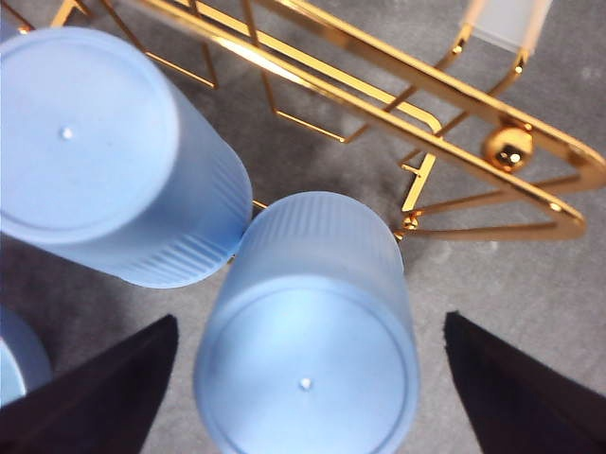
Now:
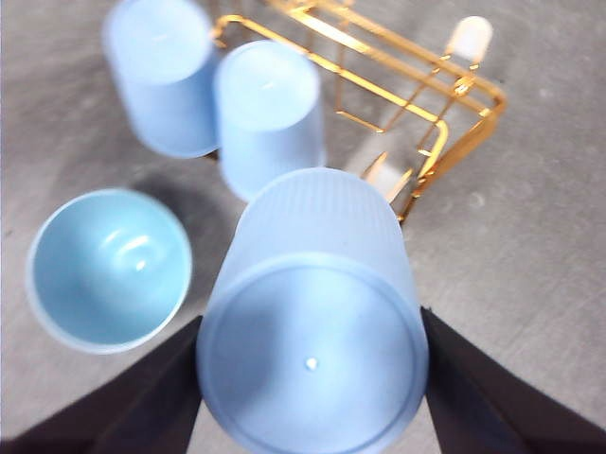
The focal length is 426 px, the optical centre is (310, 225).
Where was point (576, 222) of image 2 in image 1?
out of view
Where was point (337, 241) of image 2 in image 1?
moved
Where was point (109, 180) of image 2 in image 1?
out of view
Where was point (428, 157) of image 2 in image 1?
[416, 177]
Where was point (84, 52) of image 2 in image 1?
out of view
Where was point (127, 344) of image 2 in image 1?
out of view
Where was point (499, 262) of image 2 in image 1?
[519, 331]
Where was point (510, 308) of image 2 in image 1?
hidden
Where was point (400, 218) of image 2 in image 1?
hidden
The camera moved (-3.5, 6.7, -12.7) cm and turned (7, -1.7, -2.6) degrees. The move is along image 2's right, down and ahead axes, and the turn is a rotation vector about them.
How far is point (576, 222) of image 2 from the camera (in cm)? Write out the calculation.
In image 1: out of view, so can't triangulate
Estimated depth ≈ 37.1 cm
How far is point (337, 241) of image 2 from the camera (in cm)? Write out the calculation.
In image 1: it moved, so can't triangulate
Estimated depth ≈ 9.8 cm
